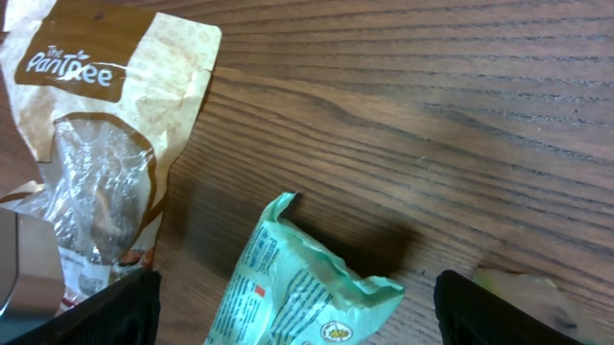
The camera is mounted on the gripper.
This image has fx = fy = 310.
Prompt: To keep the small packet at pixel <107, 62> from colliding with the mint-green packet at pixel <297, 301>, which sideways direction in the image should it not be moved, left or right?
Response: Right

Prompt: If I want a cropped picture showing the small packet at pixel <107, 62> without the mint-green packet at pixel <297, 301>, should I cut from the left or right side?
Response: Right

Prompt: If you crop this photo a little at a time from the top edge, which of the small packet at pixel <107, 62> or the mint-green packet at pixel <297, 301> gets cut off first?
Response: The small packet

